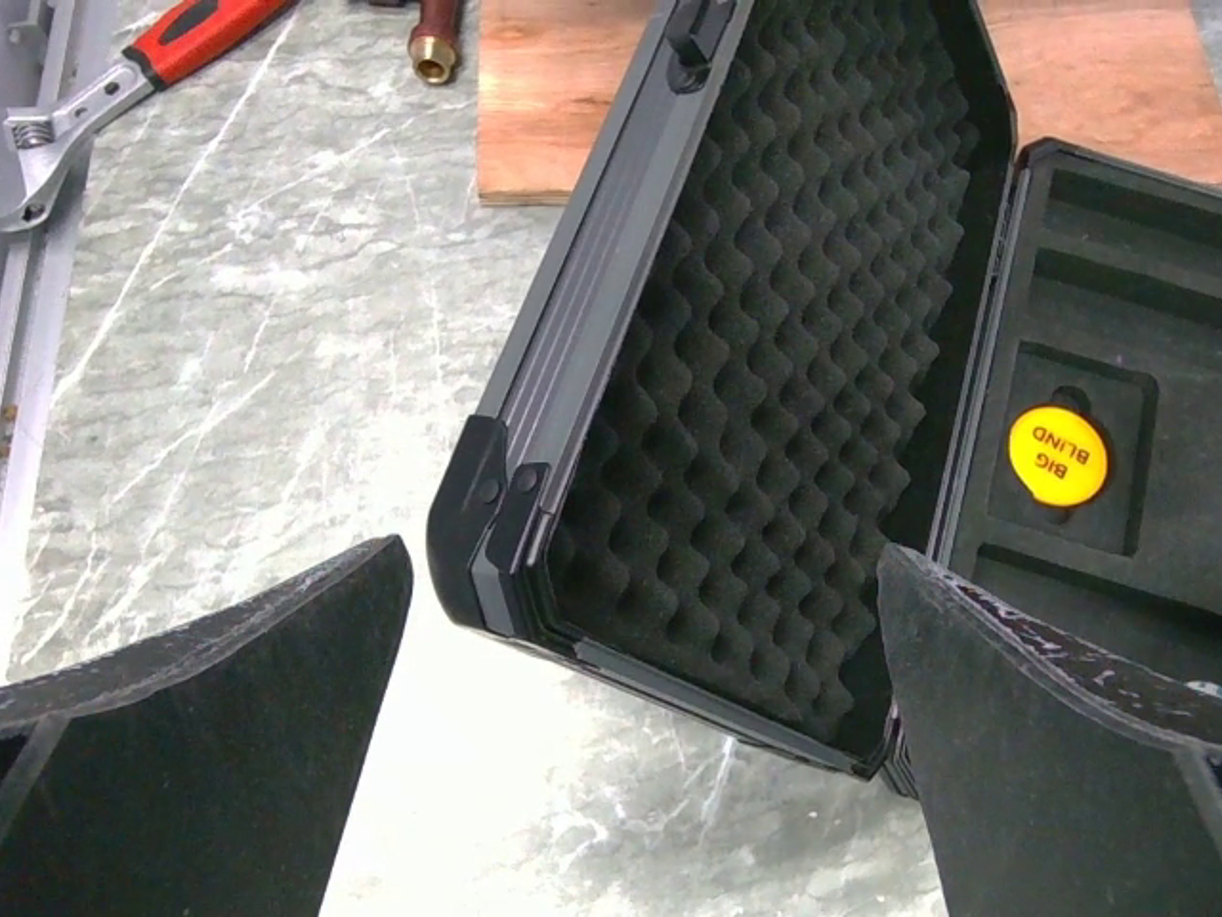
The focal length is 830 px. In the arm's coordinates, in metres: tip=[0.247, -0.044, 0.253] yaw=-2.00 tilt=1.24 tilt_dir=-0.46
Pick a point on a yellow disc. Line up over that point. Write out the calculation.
Yellow disc: at (1054, 444)
Going straight down, the gripper lands at: (628, 631)
Gap right in the image: about 0.200 m
Gap up in the image: about 0.109 m
Image right, in the arm's axes = (cos(yaw), sin(yaw)) = (cos(-2.00), sin(-2.00)) = (-0.416, -0.909)
Image up, in the arm's axes = (-sin(yaw), cos(yaw)) = (0.909, -0.416)
Move = gap right * image right + gap up * image up = 0.200 * (-0.416, -0.909) + 0.109 * (0.909, -0.416) = (0.016, -0.227) m
New position = tip + move = (0.247, -0.044) + (0.016, -0.227) = (0.263, -0.271) m
Distance to move = sqrt(0.016^2 + (-0.227)^2) = 0.228 m
Already lined up (within 0.02 m)? 0.228 >= 0.02, so no
